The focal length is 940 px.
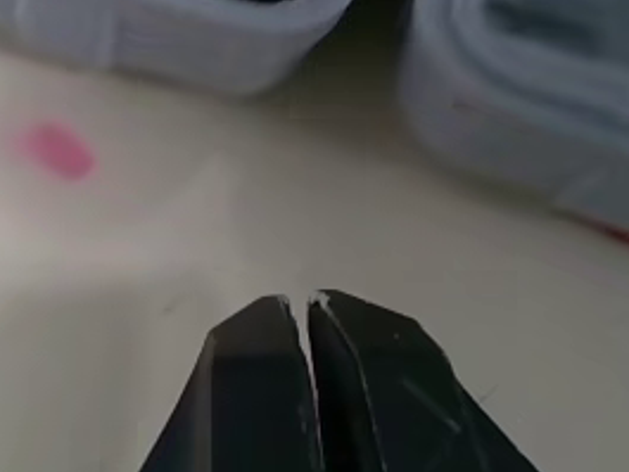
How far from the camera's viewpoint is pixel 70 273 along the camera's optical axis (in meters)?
0.111

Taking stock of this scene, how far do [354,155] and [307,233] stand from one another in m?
0.015

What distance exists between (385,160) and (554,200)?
0.023m

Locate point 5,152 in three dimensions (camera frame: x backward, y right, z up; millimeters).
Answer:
(-115, -39, 10)

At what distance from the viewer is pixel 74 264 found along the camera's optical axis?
111mm

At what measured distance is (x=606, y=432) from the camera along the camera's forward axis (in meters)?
0.123

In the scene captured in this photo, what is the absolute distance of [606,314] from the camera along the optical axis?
13.0 cm

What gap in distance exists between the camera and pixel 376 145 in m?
0.131

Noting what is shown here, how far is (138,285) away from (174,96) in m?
0.028

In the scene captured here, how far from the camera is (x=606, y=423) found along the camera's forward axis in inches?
4.85

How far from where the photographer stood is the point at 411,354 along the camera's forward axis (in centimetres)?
7.9

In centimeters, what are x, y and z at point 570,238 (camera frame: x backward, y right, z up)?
(-13.4, 3.5, 0.0)

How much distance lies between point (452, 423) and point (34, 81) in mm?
77

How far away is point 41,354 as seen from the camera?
0.346 feet

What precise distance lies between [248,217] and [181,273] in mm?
12

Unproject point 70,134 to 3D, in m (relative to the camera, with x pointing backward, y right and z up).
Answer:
(-0.119, -0.032, 0.013)

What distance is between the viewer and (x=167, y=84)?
126 millimetres
